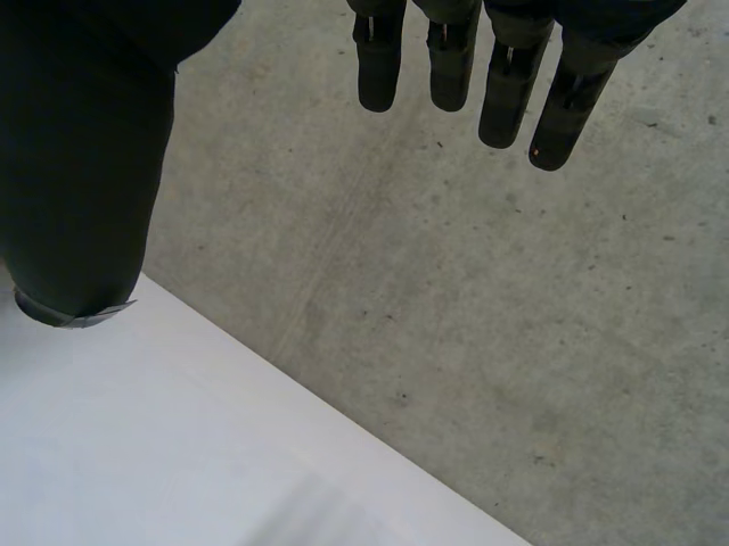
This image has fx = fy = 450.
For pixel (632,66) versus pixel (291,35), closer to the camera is pixel (632,66).
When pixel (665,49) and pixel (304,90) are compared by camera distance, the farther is pixel (304,90).
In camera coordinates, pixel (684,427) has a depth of 0.558 m.
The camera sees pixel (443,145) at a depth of 0.652 m.
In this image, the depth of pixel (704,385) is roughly 0.552 m.
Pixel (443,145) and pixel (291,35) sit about 0.316 m from each other.
